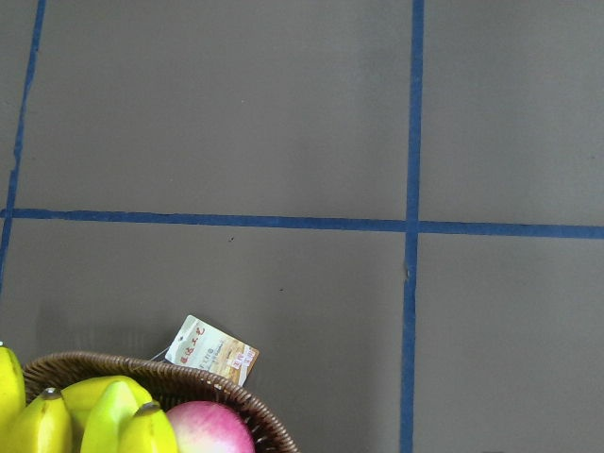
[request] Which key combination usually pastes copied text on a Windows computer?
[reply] Ctrl+V
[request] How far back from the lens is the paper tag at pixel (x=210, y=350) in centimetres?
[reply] 37.6
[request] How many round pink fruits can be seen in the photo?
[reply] Just one
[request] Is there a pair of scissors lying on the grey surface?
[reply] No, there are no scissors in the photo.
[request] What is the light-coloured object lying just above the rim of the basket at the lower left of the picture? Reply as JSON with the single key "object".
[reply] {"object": "paper tag"}
